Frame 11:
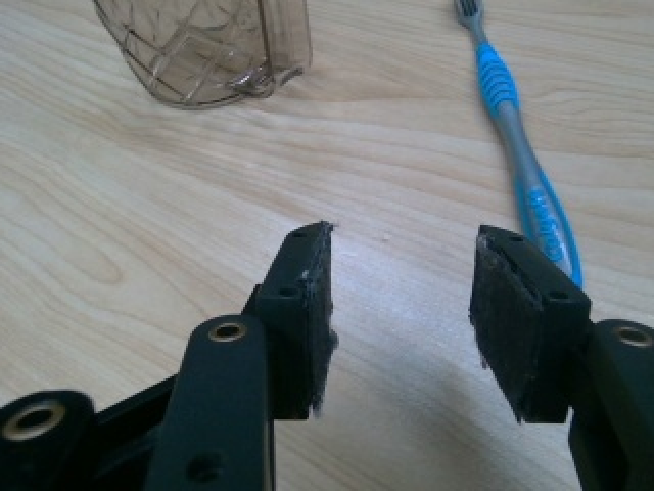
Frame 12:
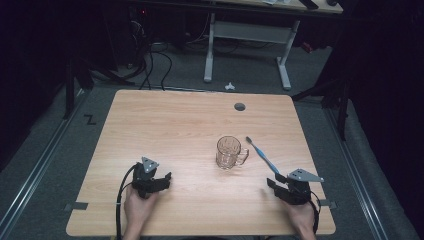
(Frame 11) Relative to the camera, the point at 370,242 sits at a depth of 15.0 centimetres.
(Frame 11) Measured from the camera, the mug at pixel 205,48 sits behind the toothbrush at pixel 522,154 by 2.8 centimetres.
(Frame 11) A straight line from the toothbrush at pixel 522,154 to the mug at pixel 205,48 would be 12.8 centimetres long.
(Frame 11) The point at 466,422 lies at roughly 11.4 centimetres from the camera.
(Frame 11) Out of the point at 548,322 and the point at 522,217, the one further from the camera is the point at 522,217.
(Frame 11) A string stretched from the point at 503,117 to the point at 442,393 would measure 10.6 centimetres.
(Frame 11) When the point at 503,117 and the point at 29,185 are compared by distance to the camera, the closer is the point at 503,117.
